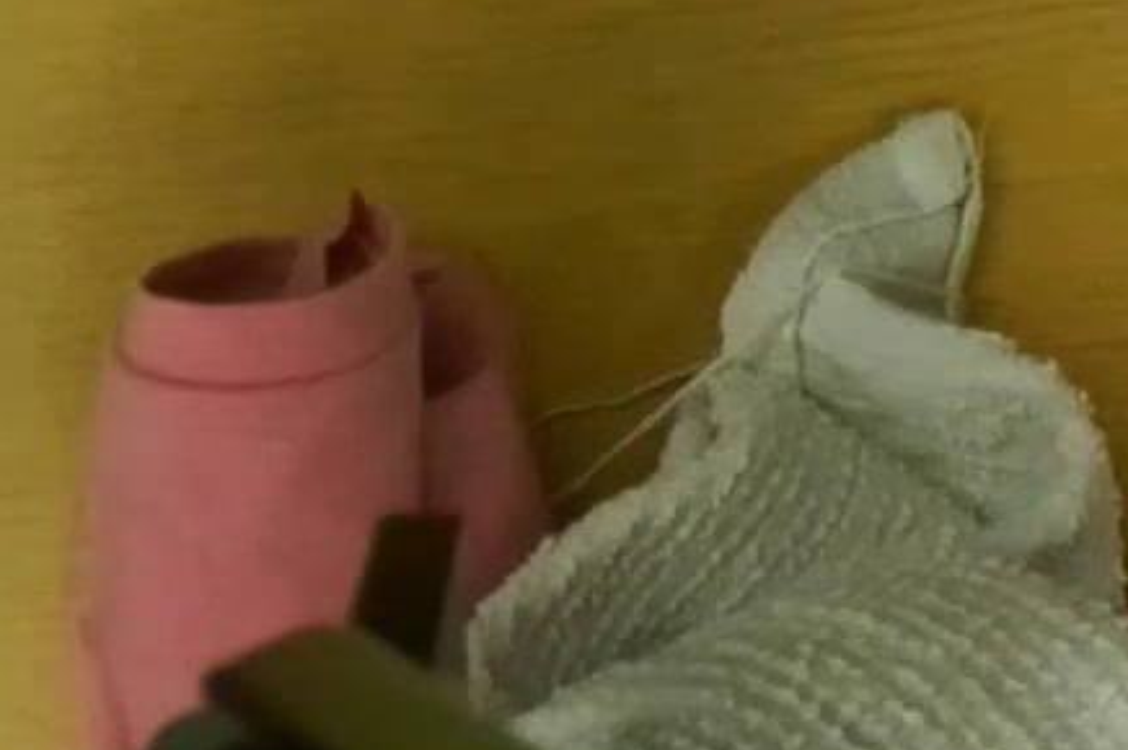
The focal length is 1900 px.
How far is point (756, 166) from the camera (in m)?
0.315
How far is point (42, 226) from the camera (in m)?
0.341
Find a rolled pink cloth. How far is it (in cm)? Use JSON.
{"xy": [254, 464], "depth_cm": 26.8}
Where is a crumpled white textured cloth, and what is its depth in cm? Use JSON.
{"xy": [948, 725], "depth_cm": 22.3}
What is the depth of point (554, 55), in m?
0.317
